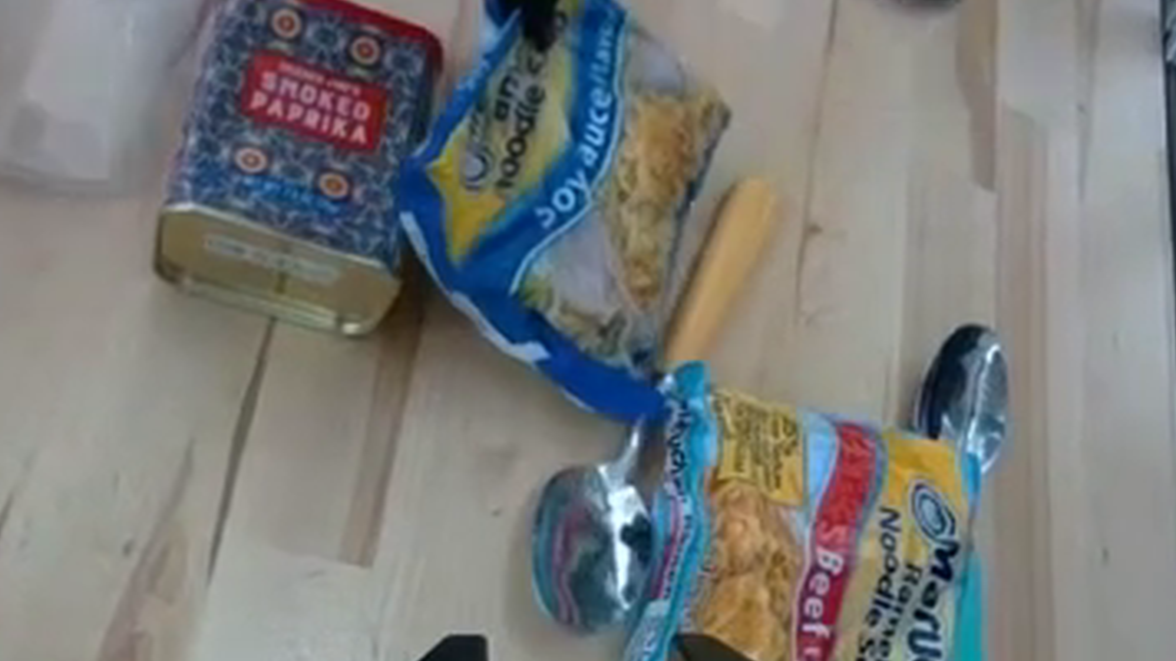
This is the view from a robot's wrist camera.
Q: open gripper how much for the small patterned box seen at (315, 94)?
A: Approx. 5.5cm
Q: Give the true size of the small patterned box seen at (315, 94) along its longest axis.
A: Approx. 8.9cm
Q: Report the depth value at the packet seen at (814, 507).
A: Approx. 31.5cm
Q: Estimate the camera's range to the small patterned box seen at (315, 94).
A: Approx. 29.2cm
